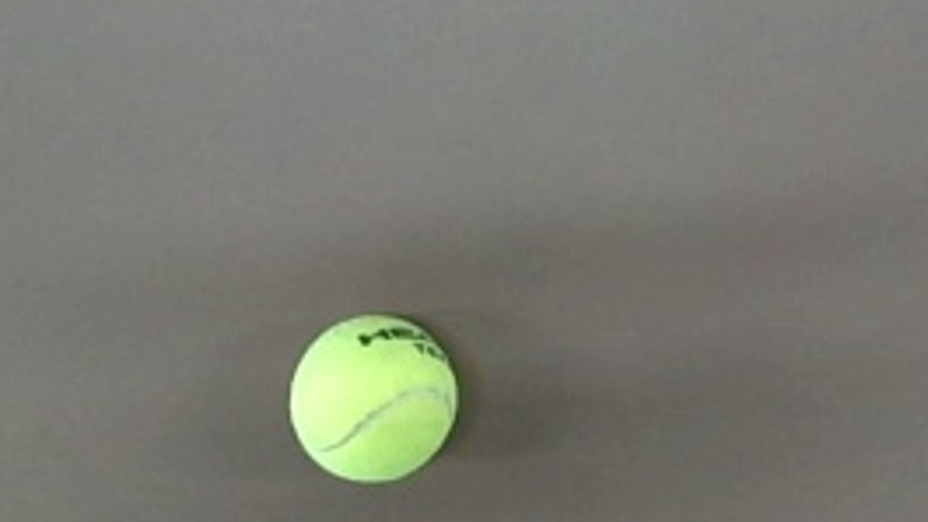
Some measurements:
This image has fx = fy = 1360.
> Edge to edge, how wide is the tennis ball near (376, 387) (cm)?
6.7 centimetres
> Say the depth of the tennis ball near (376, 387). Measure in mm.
545 millimetres
